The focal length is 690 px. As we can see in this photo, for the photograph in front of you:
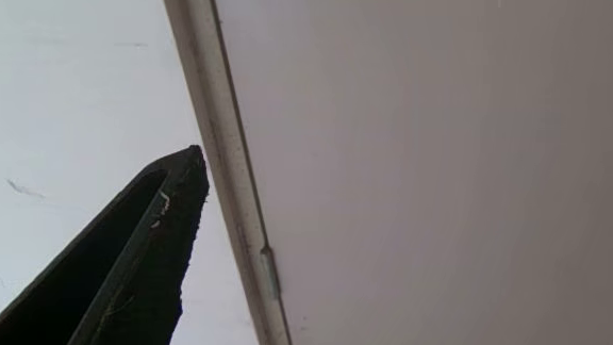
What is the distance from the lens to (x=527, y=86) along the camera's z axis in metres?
0.665

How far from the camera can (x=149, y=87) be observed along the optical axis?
70.4cm

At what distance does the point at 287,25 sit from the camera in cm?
66.1

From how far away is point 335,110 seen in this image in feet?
2.375

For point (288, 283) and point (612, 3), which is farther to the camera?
point (288, 283)

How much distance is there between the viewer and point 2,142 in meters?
0.786

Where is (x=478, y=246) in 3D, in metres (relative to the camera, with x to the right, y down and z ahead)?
(0.215, 0.091, 0.840)

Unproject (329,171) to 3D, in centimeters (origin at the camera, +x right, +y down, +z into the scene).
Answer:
(2.8, -0.2, 78.7)

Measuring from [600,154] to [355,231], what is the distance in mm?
305

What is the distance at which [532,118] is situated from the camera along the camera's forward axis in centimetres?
69.0

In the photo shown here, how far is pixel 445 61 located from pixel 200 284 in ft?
1.474

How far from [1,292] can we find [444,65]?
68.6 cm

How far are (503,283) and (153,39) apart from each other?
52.8cm

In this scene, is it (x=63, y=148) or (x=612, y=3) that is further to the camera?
(x=63, y=148)

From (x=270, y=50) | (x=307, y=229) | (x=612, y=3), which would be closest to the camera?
(x=612, y=3)

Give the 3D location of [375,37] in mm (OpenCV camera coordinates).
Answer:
(67, -128, 654)

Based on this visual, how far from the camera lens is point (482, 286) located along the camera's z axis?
2.946 ft

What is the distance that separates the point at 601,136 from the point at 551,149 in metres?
0.053

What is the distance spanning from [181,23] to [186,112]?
0.308 ft

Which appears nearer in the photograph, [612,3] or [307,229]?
[612,3]

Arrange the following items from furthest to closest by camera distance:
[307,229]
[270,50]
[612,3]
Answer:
[307,229]
[270,50]
[612,3]

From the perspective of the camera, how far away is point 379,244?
862 millimetres

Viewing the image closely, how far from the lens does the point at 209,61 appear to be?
0.706 m
